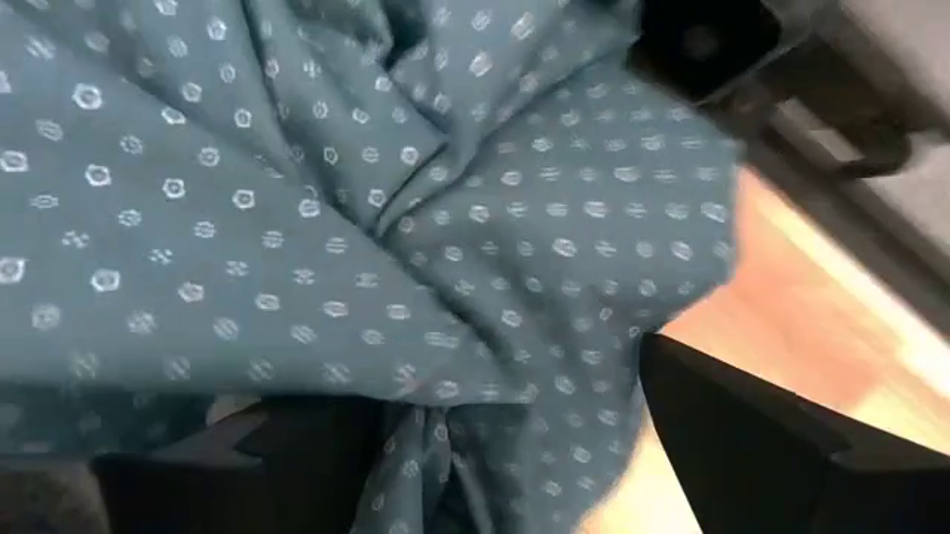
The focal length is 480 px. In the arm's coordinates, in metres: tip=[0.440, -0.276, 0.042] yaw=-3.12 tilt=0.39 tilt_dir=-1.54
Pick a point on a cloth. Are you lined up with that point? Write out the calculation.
Cloth: pixel (343, 223)
Where the gripper would land: (523, 355)
Gap right in the image ≈ -0.034 m
Gap up in the image ≈ 0.027 m
Image right, in the arm's axes = (cos(yaw), sin(yaw)) = (cos(-3.12), sin(-3.12)) = (-1.000, -0.022)
Image up, in the arm's axes = (-sin(yaw), cos(yaw)) = (0.022, -1.000)
Move = gap right * image right + gap up * image up = -0.034 * (-1.000, -0.022) + 0.027 * (0.022, -1.000) = (0.035, -0.026) m
New position = tip + move = (0.440, -0.276) + (0.035, -0.026) = (0.475, -0.302) m
Length of the move = sqrt(0.035^2 + (-0.026)^2) = 0.044 m
Lined up (within 0.02 m)? 0.044 >= 0.02, so no
